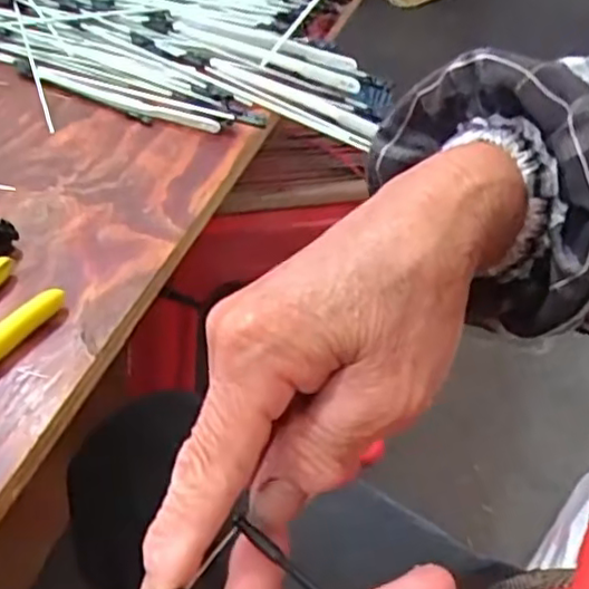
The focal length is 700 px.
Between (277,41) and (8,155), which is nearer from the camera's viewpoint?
(8,155)

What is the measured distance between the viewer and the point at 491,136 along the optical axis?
0.25 meters

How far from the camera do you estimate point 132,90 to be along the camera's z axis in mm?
467

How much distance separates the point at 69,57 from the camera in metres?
0.48

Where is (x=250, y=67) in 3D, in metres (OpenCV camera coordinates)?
(-0.031, -0.161, 0.492)

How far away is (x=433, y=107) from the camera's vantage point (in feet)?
0.90

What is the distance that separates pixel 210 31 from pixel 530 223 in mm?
330

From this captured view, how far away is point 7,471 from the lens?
292mm

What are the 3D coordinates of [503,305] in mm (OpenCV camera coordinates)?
(82, 4, 282)

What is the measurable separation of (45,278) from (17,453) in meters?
0.10

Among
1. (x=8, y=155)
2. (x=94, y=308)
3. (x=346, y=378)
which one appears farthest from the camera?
(x=8, y=155)

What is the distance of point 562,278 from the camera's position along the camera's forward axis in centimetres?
24.7

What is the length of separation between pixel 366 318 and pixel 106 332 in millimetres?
174

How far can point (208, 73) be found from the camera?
48.2cm

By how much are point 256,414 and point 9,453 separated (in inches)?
5.77

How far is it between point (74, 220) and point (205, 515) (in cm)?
23.7

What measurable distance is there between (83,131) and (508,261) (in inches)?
11.73

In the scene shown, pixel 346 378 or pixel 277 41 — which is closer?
pixel 346 378

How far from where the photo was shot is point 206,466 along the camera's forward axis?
0.676ft

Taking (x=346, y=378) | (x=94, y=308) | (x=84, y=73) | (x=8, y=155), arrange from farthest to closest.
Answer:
1. (x=84, y=73)
2. (x=8, y=155)
3. (x=94, y=308)
4. (x=346, y=378)

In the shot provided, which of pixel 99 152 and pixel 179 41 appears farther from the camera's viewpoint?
pixel 179 41

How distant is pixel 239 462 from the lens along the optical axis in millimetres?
207

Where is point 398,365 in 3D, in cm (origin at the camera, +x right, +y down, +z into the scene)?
(3.1, 2.1, 21.1)
